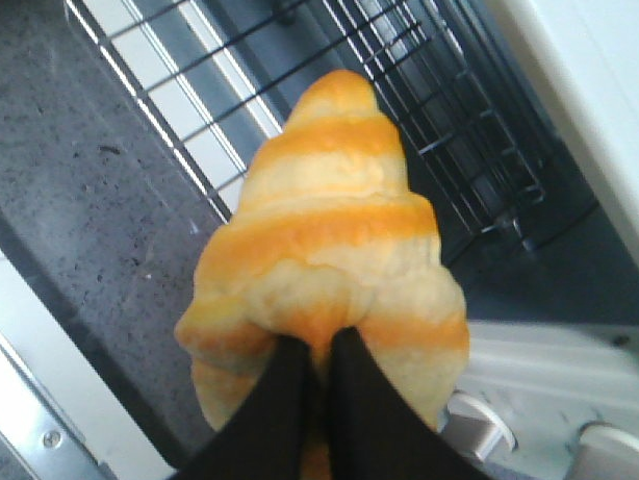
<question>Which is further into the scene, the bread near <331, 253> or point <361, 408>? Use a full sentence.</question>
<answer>In terms of distance to the camera, between the bread near <331, 253> and point <361, 408> the larger belongs to the bread near <331, 253>.</answer>
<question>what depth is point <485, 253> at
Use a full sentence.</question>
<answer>Seen from the camera, point <485, 253> lies at a depth of 31.4 centimeters.</answer>
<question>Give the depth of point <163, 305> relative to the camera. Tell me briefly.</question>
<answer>Point <163, 305> has a depth from the camera of 26.4 centimeters.</answer>
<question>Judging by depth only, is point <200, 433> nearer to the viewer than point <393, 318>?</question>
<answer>no</answer>
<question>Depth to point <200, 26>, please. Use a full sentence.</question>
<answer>From the look of it, point <200, 26> is 24.6 centimeters from the camera.</answer>
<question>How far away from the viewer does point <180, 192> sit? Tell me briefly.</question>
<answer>The distance from the camera to point <180, 192> is 27.4 centimeters.</answer>
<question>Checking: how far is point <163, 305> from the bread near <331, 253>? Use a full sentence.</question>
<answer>In the real scene, point <163, 305> and the bread near <331, 253> are separated by 17.4 centimeters, point to point.</answer>
